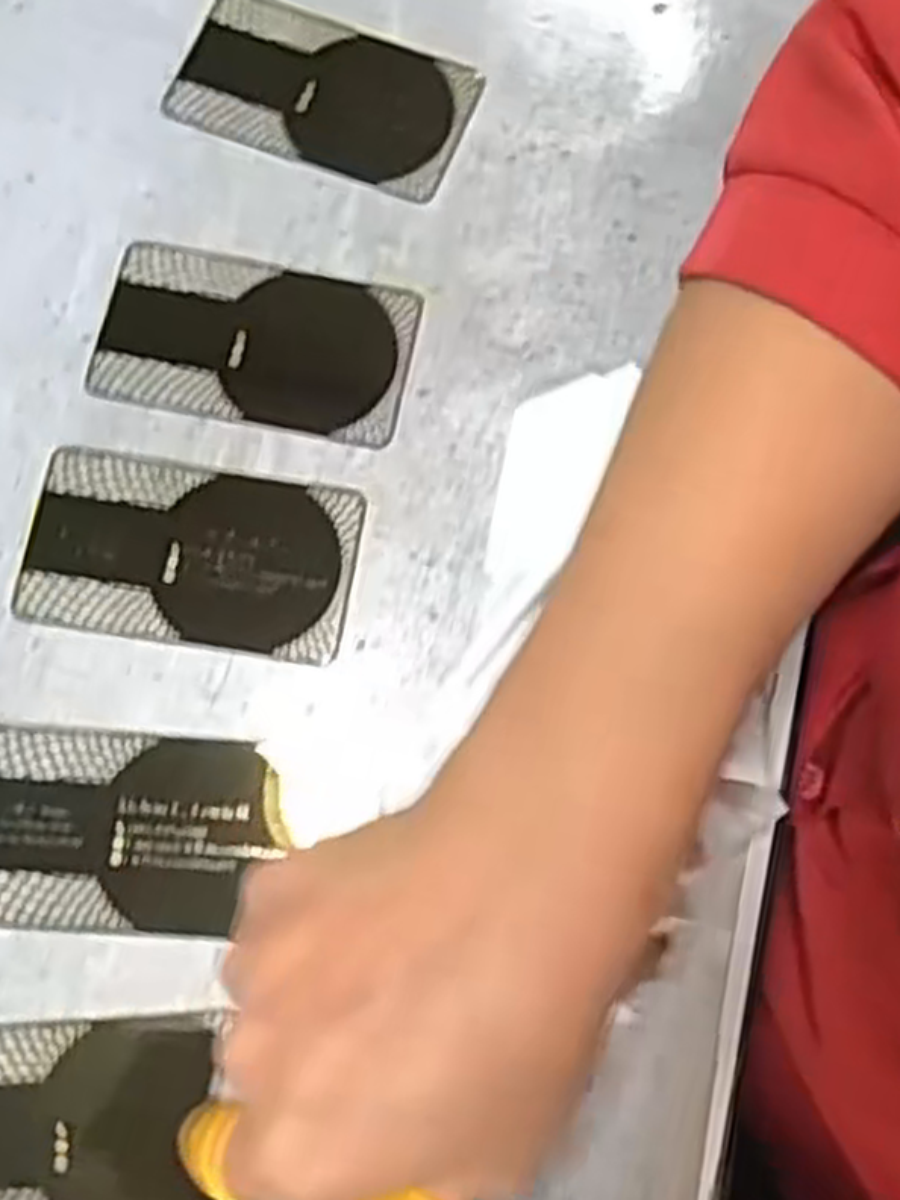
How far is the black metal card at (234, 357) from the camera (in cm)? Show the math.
Edge pixels: (104, 314), (407, 374)
True size ≈ 8.6 cm
Apparent size = √((407 − 104)² + (374 − 314)²) = 309 px
Focal length ≈ 1210 px
Depth = focal length × true size ÷ apparent size = 1210 × 8.6 ÷ 309 = 33.7 cm
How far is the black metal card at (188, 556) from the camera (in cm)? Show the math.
Edge pixels: (29, 529), (352, 583)
True size ≈ 8.6 cm
Apparent size = √((352 − 29)² + (583 − 529)²) = 327 px
Depth = focal length × true size ÷ apparent size = 1210 × 8.6 ÷ 327 = 31.8 cm
